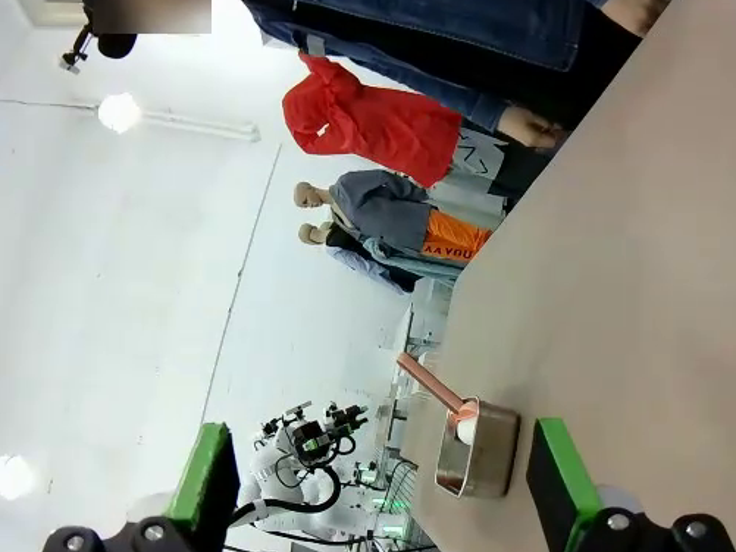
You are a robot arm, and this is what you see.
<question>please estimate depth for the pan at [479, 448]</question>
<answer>57.7 cm.</answer>
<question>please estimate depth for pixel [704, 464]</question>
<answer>25.6 cm.</answer>
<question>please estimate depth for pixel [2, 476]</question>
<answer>367.3 cm.</answer>
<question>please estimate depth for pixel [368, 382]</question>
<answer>522.7 cm.</answer>
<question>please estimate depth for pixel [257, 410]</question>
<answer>500.1 cm.</answer>
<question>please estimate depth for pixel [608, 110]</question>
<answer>54.0 cm.</answer>
